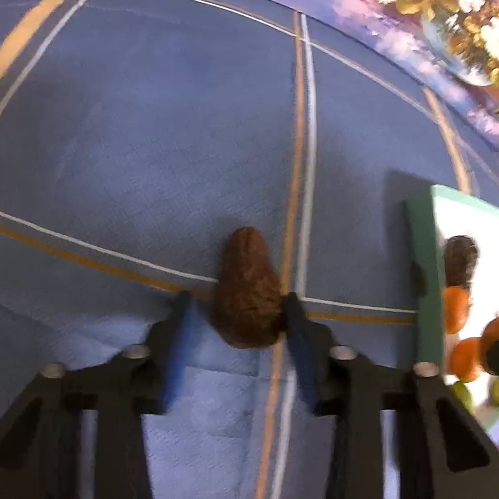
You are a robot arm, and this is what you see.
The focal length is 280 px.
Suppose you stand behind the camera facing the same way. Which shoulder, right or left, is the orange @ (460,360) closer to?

right

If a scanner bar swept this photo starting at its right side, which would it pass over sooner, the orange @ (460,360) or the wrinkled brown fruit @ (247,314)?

the orange

